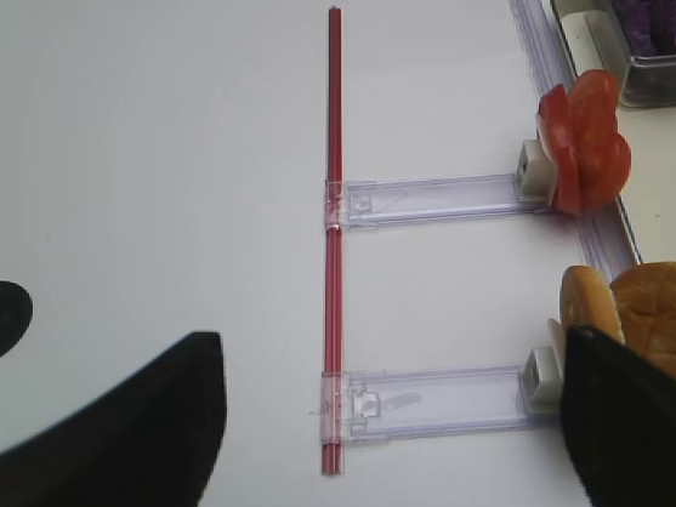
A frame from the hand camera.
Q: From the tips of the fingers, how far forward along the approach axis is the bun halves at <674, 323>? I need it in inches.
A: Roughly 5.8 in.
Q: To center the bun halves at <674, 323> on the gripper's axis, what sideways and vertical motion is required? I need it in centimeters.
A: 13.7 cm right, then 7.4 cm down.
